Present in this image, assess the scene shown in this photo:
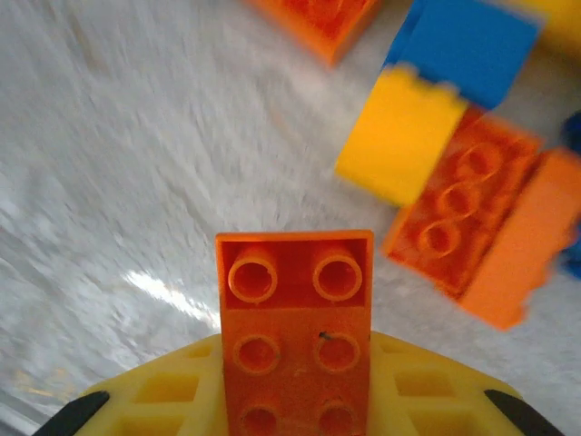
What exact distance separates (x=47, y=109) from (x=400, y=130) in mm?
163

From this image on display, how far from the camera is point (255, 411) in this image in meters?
0.071

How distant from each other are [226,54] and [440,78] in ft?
0.305

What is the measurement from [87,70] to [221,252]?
0.149 metres

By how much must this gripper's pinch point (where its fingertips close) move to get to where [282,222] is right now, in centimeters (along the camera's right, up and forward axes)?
(-0.5, 3.3, 6.7)

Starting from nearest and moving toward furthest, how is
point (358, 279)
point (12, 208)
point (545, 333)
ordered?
point (358, 279) < point (545, 333) < point (12, 208)

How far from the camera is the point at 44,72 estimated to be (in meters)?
0.168

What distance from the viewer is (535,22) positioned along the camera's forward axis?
0.118 m

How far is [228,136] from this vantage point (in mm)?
161

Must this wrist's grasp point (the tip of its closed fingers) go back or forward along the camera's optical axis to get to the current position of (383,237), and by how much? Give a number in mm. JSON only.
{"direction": "forward", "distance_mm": 64}

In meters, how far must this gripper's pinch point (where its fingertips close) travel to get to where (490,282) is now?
0.077

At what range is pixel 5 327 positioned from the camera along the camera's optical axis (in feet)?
0.576

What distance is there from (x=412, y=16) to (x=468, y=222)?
0.078 metres

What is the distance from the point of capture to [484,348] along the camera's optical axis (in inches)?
6.10

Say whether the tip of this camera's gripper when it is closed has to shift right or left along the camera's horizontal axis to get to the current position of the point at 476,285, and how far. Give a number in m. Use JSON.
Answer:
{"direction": "right", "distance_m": 0.064}

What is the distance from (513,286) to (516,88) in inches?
3.34

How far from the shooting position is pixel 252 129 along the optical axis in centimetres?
16.0

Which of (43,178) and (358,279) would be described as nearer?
(358,279)

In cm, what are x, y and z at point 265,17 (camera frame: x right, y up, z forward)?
(-1.2, 9.0, 15.7)

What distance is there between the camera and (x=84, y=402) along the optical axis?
6.0cm

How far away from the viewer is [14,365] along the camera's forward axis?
17.6 centimetres

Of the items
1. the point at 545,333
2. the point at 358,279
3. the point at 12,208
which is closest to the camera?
the point at 358,279

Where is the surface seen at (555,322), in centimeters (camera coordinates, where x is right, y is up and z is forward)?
(11.4, -4.5, 15.2)

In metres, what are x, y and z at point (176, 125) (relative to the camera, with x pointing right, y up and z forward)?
(-0.053, 0.043, 0.163)

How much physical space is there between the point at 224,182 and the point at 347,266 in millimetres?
104

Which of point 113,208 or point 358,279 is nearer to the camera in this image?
point 358,279

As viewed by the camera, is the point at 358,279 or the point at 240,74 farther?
the point at 240,74
